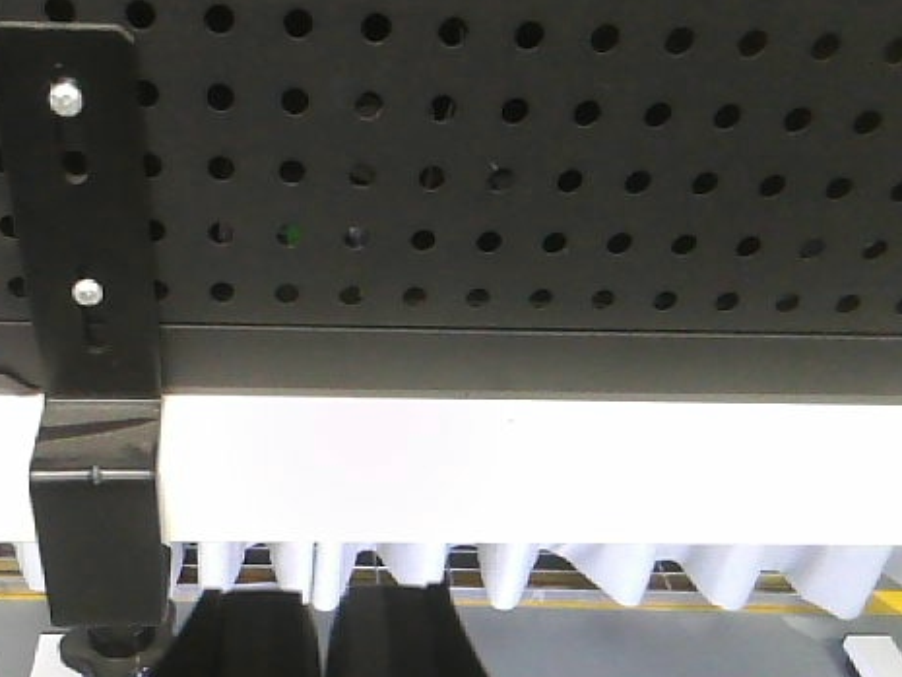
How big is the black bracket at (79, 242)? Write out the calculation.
Actual size ~ 14.9 cm
Opposite edges: (58, 26), (118, 624)
Apparent size = sqrt((118 - 58)**2 + (624 - 26)**2) = 601 px
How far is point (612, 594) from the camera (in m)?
1.307
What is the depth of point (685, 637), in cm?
131.5
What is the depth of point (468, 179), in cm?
22.8
